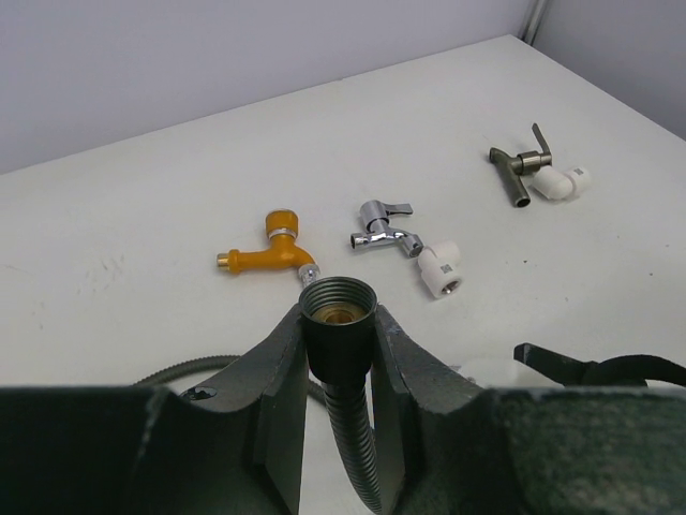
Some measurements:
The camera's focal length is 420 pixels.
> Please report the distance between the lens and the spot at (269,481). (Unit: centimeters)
Roughly 6.7 cm from the viewpoint.
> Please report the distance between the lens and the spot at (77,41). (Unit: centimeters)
Roughly 50.0 cm from the viewpoint.
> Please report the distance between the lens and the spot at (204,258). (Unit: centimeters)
Roughly 48.5 cm from the viewpoint.
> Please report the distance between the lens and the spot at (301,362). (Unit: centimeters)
Roughly 11.2 cm from the viewpoint.
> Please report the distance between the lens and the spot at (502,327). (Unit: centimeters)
Roughly 44.4 cm from the viewpoint.
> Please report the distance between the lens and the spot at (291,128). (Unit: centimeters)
Roughly 63.6 cm from the viewpoint.
